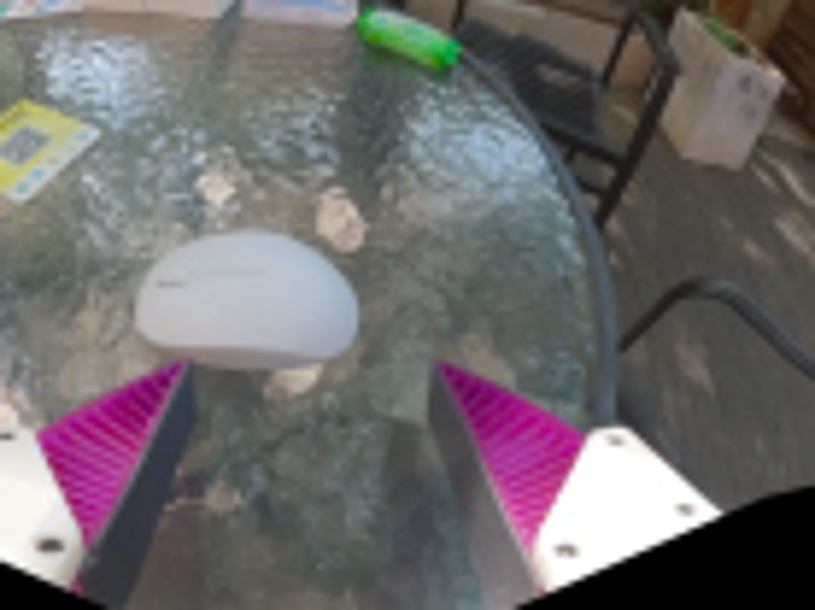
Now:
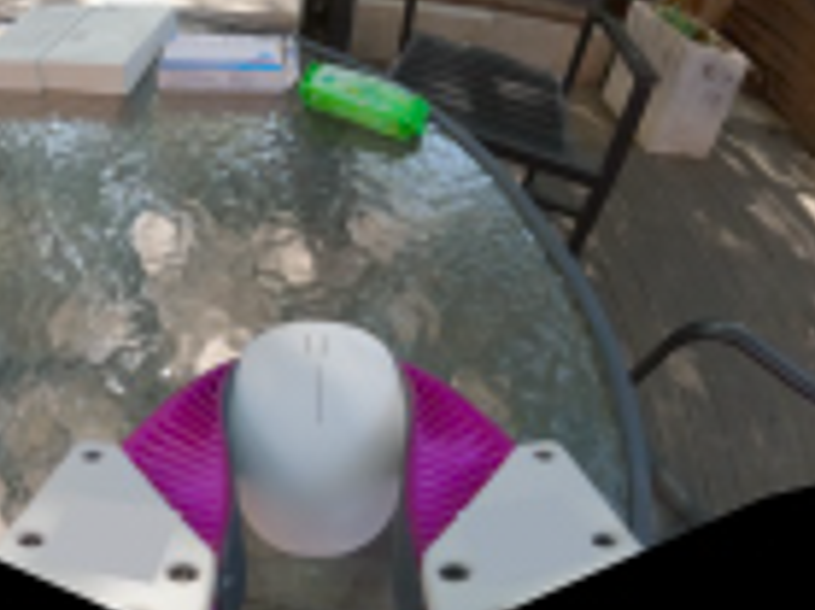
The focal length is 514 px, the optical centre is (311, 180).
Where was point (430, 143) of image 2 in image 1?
[459, 75]
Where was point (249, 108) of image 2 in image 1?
[315, 39]
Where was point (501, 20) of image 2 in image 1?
[552, 18]
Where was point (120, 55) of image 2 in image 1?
out of view
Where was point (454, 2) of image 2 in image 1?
out of view
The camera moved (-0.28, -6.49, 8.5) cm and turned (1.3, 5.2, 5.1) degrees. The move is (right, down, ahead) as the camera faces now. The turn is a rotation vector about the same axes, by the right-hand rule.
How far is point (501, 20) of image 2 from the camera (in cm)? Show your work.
Same point in image 1: (552, 18)
Lens distortion: too large to triangulate
Depth by eye ≈ 202.6 cm
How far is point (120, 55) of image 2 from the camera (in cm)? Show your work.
Same point in image 1: out of view, so can't triangulate
Depth by eye ≈ 36.9 cm
